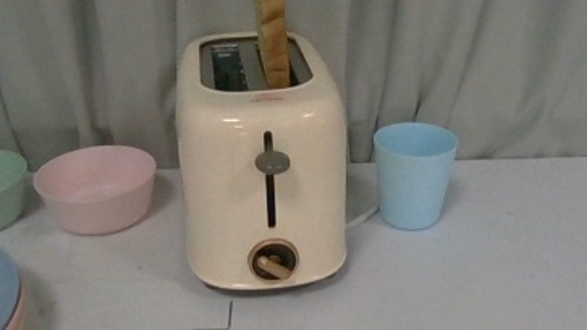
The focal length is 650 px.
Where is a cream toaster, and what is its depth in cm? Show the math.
Position in the image: (262, 152)
Opposite edges: (180, 165), (347, 155)
Span in pixels = sqrt((347 - 180)**2 + (165 - 155)**2) = 167 px
Real span ~ 12.6 cm
Depth = focal length * real span / span in pixels = 650 * 12.6 / 167 = 49.0 cm
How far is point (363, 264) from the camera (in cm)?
56.7
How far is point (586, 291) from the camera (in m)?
0.531
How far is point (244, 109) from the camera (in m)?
0.459
